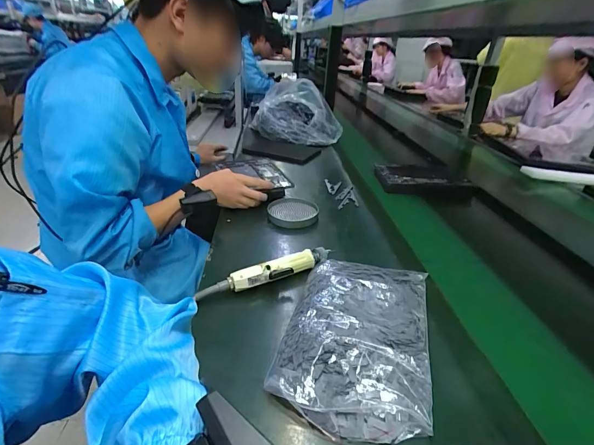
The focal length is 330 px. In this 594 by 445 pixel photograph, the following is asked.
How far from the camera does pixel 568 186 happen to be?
1026mm

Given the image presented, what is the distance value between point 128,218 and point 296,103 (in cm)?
98.7

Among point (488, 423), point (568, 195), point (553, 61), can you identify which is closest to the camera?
point (488, 423)

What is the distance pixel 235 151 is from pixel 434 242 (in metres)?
0.793

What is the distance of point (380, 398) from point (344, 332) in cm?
8.7

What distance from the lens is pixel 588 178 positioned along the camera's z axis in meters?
1.072

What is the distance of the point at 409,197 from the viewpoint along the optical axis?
92.7cm

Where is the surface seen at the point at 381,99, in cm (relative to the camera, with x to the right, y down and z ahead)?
(68.5, -98.8, 264.1)

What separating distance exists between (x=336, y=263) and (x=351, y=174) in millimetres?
555

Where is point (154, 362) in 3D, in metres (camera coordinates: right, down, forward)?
(-0.116, 0.114, 0.269)

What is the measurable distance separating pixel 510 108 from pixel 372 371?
235.6 cm

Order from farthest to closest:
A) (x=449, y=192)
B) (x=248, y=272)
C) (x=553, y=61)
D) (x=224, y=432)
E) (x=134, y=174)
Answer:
(x=553, y=61), (x=449, y=192), (x=134, y=174), (x=248, y=272), (x=224, y=432)

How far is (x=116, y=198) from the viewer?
579mm

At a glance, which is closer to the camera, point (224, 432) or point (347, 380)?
point (224, 432)

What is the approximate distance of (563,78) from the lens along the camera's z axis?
5.954 feet

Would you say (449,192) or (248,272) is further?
(449,192)

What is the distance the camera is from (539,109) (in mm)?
2062

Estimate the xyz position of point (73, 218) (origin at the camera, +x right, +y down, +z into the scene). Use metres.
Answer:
(-0.381, -0.006, 0.562)

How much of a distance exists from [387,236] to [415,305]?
0.215m

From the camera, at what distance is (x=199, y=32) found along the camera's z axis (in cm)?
69.9

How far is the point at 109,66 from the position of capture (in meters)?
0.567

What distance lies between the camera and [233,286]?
512 millimetres
